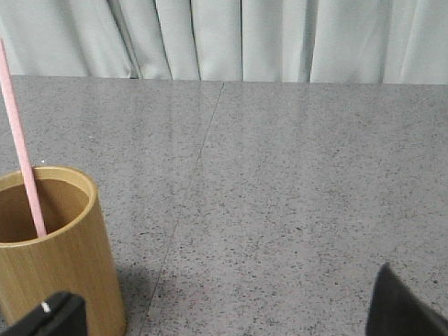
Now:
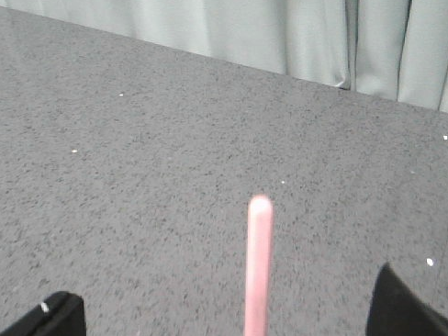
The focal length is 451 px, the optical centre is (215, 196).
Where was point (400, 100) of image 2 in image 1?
[174, 78]
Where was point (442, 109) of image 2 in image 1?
[202, 78]
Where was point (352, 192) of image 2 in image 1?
[141, 133]
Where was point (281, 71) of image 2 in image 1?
[85, 74]
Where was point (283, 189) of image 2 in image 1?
[91, 142]
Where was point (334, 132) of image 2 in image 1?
[128, 104]
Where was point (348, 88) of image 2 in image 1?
[136, 77]
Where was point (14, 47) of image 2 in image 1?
out of view
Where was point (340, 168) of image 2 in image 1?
[132, 123]
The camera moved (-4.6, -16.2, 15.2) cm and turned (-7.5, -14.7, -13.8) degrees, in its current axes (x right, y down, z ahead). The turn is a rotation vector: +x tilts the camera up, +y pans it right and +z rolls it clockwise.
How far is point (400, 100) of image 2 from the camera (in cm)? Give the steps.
In image 1: (174, 78)
Lens distortion: small
Corrected for the turn = (174, 78) rotated by (7.5, 14.7, 13.8) degrees = (329, 17)
Disparity in y = 17 - 100 = -83 px
Pixels from centre = 17 - 196 = -179 px
Depth = (focal length * move down - pixels from centre * move ahead) / disparity = (451 * (-16.2) - (-179) * 15.2) / (-83) = (-7306.2 - (-2720.8)) / (-83) = -4585.4 / (-83) = 55.2 cm
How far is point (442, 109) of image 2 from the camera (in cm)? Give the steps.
In image 1: (202, 78)
Lens distortion: small
Corrected for the turn = (202, 78) rotated by (7.5, 14.7, 13.8) degrees = (360, 22)
Disparity in y = 22 - 109 = -87 px
Pixels from centre = 22 - 196 = -174 px
Depth = (focal length * move down - pixels from centre * move ahead) / disparity = (451 * (-16.2) - (-174) * 15.2) / (-87) = (-7306.2 - (-2644.8)) / (-87) = -4661.4 / (-87) = 53.6 cm
